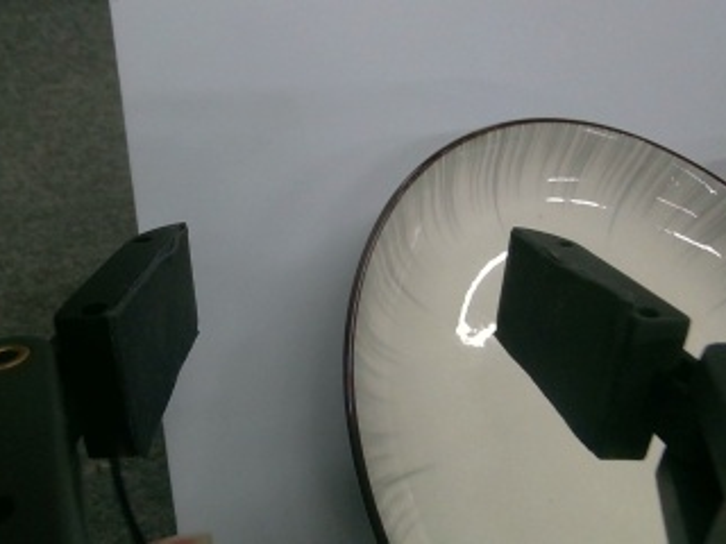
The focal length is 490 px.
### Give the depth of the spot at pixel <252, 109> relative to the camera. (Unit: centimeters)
17.3 centimeters or so.

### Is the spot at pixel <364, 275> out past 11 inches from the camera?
No.

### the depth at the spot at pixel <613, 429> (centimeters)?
Maybe 8.5 centimeters.

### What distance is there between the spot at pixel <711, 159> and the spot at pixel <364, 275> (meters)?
Approximately 0.207 meters.

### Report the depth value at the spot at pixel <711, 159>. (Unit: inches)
9.5 inches, roughly.

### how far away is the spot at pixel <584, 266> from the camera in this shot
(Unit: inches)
Roughly 3.7 inches from the viewpoint.

